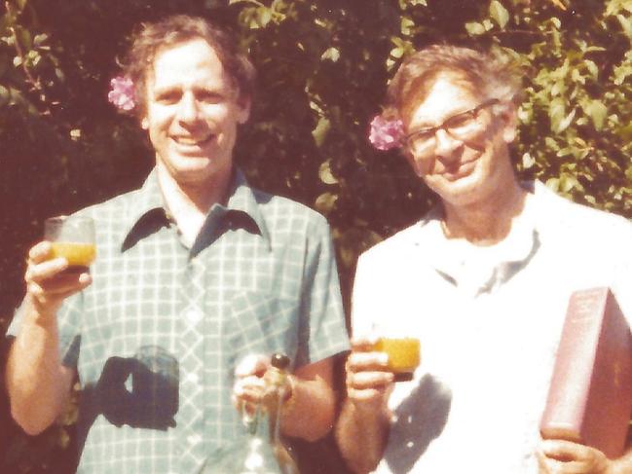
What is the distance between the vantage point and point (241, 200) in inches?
116

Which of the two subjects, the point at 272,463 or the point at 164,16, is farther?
the point at 164,16

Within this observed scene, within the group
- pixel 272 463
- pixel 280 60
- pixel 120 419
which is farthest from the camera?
pixel 280 60

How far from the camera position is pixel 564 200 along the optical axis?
2.97m

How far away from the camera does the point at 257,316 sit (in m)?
2.85

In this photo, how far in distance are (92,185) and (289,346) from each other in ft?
3.90

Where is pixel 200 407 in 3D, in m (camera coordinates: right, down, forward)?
(-0.29, 0.43, 2.77)

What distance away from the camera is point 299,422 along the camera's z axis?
2.88m

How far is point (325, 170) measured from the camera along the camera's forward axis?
151 inches

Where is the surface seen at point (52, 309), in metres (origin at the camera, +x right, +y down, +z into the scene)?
(-0.63, 0.17, 2.63)

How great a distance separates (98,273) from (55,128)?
0.99 metres

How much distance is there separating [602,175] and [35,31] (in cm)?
214

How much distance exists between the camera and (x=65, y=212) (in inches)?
150

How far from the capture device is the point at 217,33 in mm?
2953

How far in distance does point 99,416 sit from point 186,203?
596mm

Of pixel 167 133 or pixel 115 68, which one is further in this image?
pixel 115 68

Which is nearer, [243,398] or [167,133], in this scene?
[243,398]

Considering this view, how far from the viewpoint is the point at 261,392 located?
2.15 m

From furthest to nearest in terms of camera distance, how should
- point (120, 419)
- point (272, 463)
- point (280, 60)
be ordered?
point (280, 60) > point (120, 419) > point (272, 463)

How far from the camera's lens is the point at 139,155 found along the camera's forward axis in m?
3.82

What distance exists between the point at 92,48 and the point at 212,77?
1.29 meters

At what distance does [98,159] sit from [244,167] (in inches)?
19.8

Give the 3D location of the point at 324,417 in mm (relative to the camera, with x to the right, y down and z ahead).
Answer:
(23, 478, 2941)
